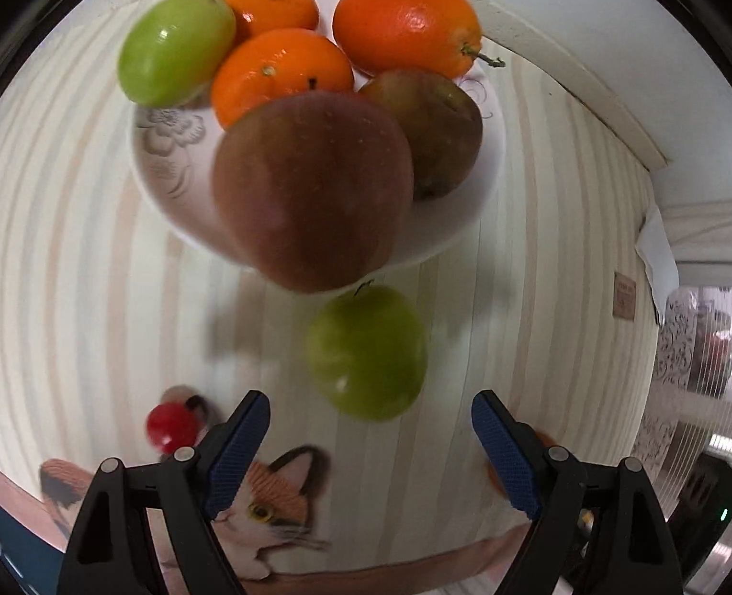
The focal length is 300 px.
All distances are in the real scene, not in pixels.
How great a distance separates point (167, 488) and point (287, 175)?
83mm

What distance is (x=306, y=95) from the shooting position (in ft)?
0.212

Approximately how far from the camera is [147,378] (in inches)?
4.81

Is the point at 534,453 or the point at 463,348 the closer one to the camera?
the point at 534,453

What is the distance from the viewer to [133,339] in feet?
0.395

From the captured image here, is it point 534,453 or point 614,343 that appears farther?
point 614,343

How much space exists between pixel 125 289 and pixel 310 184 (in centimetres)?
13.0

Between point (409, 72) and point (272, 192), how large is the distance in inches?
3.53

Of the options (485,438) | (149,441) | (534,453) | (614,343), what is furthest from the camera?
(614,343)

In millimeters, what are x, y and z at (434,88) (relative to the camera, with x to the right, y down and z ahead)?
(28, -88, 97)

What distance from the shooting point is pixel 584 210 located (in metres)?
0.205

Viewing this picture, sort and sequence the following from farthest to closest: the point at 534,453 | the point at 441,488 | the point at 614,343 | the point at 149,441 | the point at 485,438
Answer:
the point at 614,343 > the point at 441,488 > the point at 149,441 > the point at 485,438 > the point at 534,453

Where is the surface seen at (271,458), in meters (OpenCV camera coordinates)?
(-0.053, 0.089, 0.140)

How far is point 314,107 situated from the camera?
63 millimetres

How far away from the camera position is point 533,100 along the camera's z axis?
0.628 feet

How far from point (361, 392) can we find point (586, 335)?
0.721ft

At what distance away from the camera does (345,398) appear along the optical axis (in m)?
0.108

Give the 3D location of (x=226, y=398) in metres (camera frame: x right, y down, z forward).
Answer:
(-0.073, 0.052, 0.134)

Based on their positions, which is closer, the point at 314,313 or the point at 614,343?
the point at 314,313

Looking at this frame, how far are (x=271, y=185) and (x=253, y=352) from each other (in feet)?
0.322

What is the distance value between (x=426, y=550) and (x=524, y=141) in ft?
1.111

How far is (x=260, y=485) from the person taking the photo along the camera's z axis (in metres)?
0.137

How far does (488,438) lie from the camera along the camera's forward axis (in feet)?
0.300
